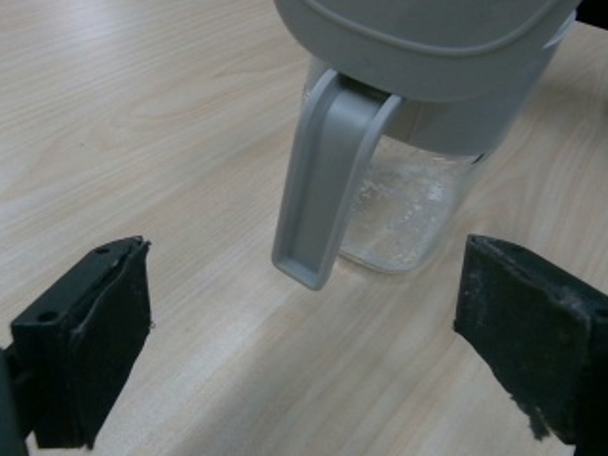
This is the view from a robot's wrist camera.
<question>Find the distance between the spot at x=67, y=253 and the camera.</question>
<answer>16.8 centimeters.</answer>
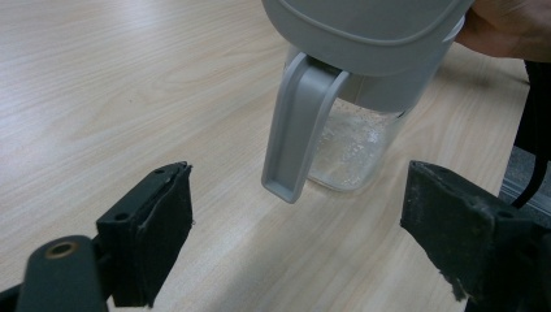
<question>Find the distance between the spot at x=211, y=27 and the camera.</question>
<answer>32.4 centimeters.</answer>
